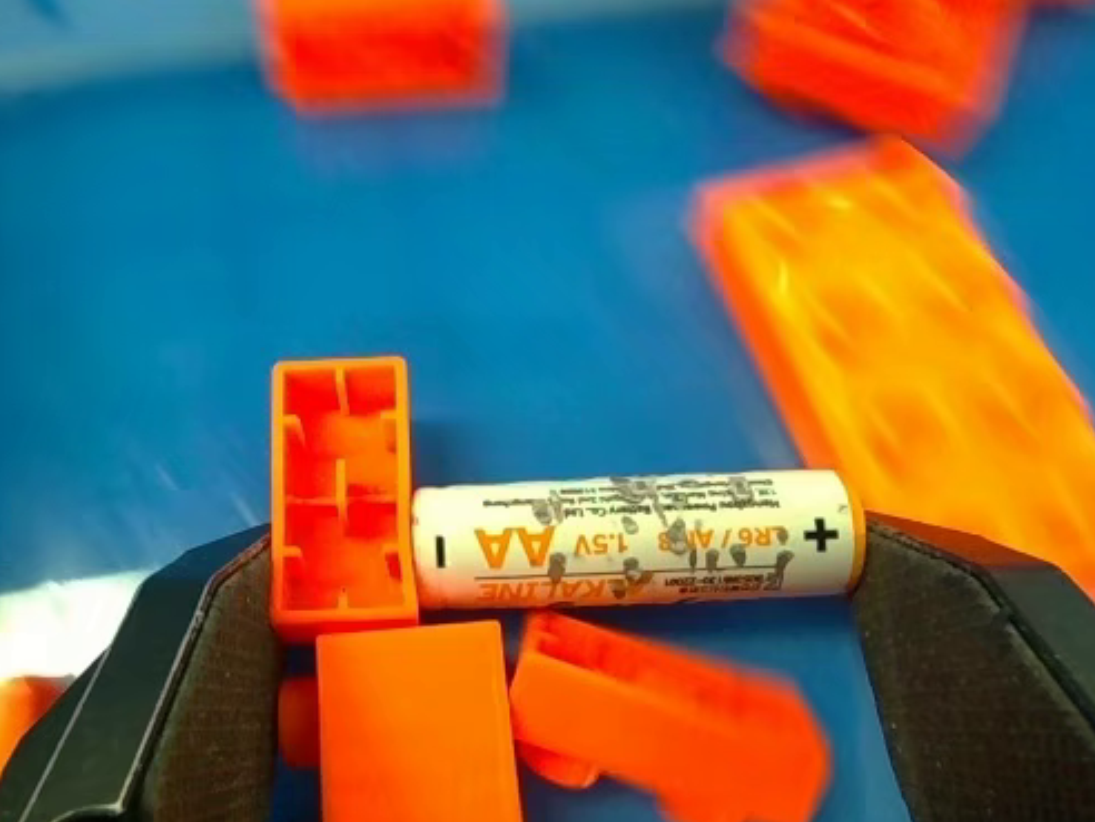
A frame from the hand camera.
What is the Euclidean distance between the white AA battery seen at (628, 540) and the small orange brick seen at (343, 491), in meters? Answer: I get 0.033m.
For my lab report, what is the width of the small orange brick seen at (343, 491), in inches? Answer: Approximately 0.6in.
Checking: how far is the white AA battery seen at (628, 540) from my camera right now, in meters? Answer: The camera is 0.100m from the white AA battery seen at (628, 540).
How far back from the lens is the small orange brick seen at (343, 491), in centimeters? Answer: 9.7cm.
